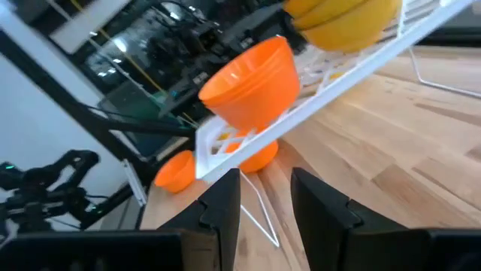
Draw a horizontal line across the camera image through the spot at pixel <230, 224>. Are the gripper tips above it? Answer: yes
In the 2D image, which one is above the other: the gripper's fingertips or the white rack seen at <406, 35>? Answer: the white rack seen at <406, 35>
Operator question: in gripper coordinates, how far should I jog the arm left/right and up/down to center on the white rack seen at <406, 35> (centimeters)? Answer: right 14.9cm, up 6.6cm
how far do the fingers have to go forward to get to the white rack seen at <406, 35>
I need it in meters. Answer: roughly 0.158m
